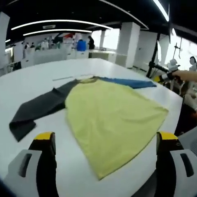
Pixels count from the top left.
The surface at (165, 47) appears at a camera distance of 116.7 inches.
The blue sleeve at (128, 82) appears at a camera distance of 19.8 inches.
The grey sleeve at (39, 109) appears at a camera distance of 9.7 inches.
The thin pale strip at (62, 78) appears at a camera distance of 18.7 inches.
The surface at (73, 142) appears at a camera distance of 7.1 inches.
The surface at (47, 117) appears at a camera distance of 9.1 inches.
